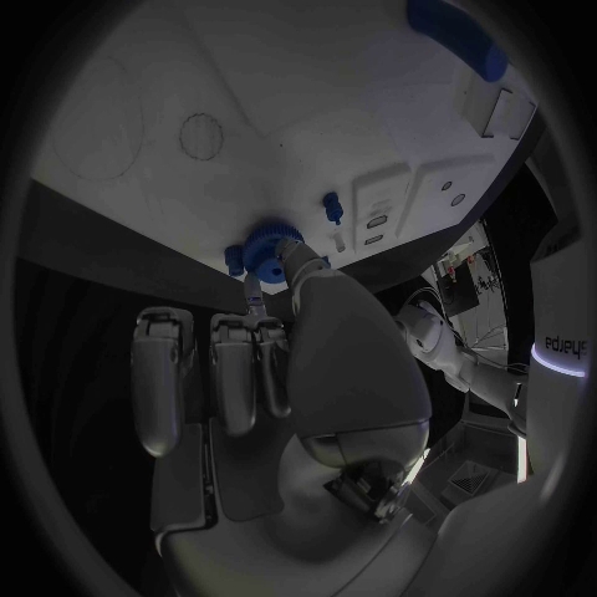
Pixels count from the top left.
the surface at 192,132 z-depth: 0.059 m.
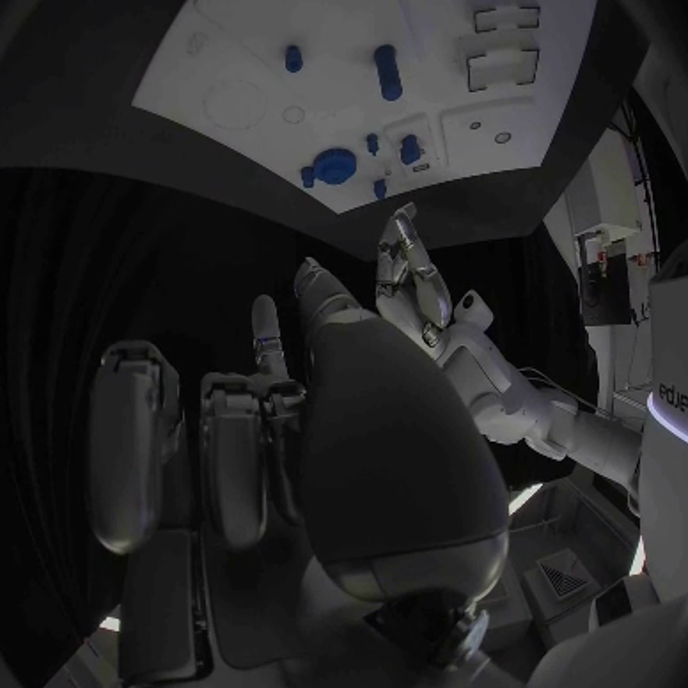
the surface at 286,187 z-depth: 0.353 m.
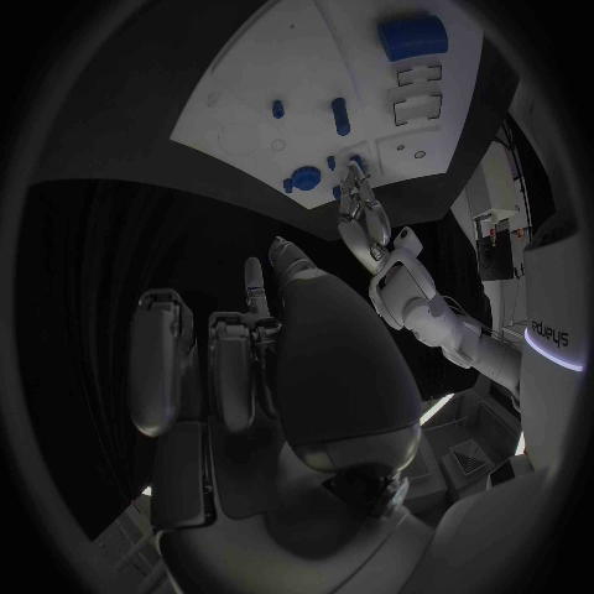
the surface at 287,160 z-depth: 0.262 m.
